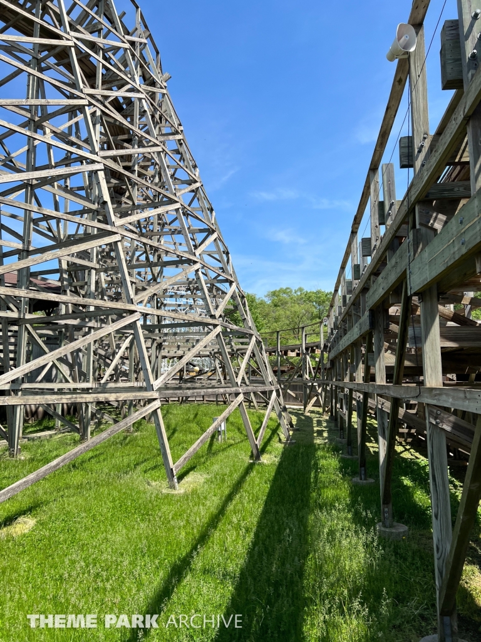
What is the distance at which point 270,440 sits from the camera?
9953 millimetres

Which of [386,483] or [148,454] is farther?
[148,454]

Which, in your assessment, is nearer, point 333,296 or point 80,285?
point 80,285

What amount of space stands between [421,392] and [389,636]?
1.83 meters

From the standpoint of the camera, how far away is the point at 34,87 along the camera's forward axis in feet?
28.9

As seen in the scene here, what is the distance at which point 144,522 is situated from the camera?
4.85m

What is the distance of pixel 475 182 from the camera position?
2.18 m

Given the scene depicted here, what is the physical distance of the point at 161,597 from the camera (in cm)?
338

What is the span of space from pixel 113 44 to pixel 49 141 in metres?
3.69

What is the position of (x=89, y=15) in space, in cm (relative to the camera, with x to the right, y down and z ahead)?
(-343, -696, 897)

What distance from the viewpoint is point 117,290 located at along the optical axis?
568 inches

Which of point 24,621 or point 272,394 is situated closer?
point 24,621

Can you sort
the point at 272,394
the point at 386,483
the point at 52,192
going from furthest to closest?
the point at 272,394 → the point at 52,192 → the point at 386,483

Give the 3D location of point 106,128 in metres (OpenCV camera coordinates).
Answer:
(-3.15, -4.53, 9.26)

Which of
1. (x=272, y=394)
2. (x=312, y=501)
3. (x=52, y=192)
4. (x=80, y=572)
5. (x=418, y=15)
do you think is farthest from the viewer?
(x=272, y=394)

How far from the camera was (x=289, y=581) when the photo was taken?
3.64 m

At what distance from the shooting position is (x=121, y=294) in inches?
540

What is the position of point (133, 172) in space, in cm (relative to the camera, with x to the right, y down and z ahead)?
(-308, -427, 1129)

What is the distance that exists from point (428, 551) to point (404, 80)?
15.6 ft

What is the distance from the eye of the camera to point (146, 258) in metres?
10.6

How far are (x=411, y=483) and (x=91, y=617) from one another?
17.1ft

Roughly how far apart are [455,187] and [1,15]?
1040 cm

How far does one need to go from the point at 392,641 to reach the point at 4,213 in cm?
1000
